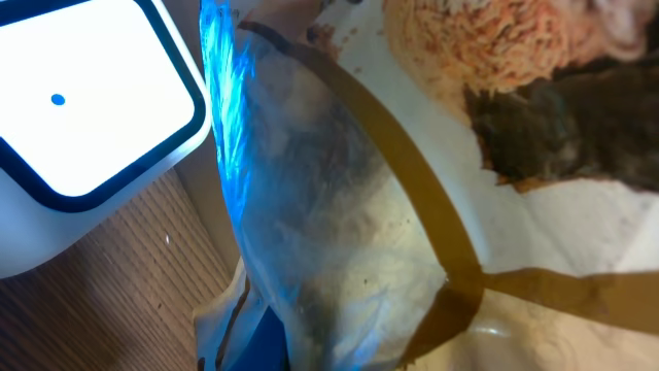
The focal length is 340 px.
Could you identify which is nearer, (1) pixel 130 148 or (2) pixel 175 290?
(1) pixel 130 148

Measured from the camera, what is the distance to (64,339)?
180mm

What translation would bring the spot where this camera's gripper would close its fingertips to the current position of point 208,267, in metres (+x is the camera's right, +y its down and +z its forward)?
(-0.102, 0.037, 0.194)

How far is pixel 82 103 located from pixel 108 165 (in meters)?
0.03

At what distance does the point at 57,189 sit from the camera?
0.416 ft

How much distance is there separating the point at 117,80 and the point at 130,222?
117 mm

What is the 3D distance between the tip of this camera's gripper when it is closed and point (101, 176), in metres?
0.11

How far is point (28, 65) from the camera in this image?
0.12 meters

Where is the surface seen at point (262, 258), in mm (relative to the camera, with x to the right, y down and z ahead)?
(-14, 16, 74)

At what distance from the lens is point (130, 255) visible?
22.2cm

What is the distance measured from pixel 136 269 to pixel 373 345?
8.51 inches

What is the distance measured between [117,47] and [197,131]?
4.9 cm

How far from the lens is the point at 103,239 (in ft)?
0.68

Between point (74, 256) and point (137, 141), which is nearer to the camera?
point (137, 141)

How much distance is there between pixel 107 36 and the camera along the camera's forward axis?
13.7 cm

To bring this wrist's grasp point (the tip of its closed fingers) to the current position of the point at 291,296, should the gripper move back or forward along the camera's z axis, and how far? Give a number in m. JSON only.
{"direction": "back", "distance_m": 0.026}

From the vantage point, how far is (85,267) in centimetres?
19.5

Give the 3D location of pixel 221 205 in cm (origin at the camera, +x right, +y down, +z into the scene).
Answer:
(-9.1, 1.9, 29.2)

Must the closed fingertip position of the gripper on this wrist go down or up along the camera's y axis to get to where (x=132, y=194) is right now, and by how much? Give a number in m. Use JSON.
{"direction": "up", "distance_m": 0.030}

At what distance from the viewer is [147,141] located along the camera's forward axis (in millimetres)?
154

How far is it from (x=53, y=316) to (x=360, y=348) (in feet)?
0.64

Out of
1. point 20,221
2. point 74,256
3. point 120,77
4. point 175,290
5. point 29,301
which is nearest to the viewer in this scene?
point 20,221

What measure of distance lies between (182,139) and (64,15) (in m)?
0.07

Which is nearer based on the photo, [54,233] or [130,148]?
[54,233]

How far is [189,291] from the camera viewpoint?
0.27m

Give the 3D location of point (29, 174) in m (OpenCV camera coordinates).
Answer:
(-0.107, -0.003, 0.119)

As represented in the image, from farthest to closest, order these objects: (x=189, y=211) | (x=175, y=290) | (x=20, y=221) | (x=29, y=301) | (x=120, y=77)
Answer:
(x=189, y=211) > (x=175, y=290) > (x=29, y=301) > (x=120, y=77) > (x=20, y=221)
